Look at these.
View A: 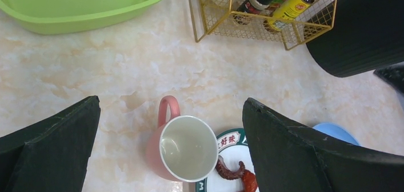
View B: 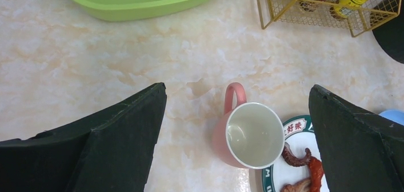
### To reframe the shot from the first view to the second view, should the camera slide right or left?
left

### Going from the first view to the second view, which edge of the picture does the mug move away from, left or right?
left

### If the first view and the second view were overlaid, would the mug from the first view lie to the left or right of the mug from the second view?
left

